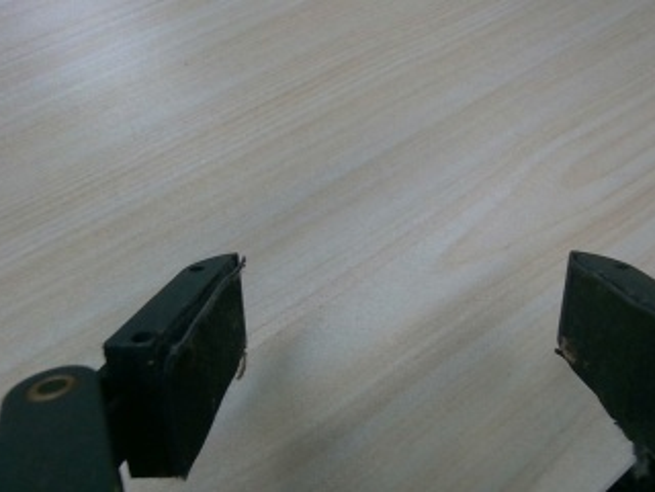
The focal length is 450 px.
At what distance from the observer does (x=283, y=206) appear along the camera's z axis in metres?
0.141

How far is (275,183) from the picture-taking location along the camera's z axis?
14.5 cm

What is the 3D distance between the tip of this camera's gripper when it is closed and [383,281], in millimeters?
16

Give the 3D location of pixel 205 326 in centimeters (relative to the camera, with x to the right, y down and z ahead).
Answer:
(-2.1, 1.4, 7.8)

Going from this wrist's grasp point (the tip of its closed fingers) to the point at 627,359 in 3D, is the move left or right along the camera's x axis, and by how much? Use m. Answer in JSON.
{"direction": "right", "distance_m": 0.031}

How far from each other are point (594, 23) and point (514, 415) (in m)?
0.159

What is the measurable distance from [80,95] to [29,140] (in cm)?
2.3

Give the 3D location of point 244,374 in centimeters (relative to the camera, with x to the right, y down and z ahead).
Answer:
(-2.1, 3.3, 11.9)

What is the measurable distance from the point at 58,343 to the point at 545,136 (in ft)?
0.531

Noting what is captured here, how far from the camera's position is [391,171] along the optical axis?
0.473 feet

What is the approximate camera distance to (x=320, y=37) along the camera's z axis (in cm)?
17.4

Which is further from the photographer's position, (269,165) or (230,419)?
(269,165)

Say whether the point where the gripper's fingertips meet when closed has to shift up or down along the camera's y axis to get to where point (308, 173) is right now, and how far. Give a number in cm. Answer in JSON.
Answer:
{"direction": "up", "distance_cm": 3.1}

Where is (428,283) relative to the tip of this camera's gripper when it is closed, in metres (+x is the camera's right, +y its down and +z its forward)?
(0.009, 0.003, 0.014)

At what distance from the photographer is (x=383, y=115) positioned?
0.155 m

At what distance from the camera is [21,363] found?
0.407ft

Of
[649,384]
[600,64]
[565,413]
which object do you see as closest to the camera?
[649,384]

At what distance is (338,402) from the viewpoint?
11.4 cm

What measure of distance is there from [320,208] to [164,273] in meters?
0.049

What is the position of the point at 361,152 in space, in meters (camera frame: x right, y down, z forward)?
(0.012, -0.031, 0.148)

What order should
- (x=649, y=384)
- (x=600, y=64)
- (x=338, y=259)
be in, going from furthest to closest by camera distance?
(x=600, y=64), (x=338, y=259), (x=649, y=384)

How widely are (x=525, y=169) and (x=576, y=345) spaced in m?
0.072

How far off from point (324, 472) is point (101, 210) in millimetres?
102

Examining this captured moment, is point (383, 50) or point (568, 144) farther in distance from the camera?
point (383, 50)

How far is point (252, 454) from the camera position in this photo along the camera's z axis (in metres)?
0.110

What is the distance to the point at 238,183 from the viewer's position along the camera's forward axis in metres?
0.146
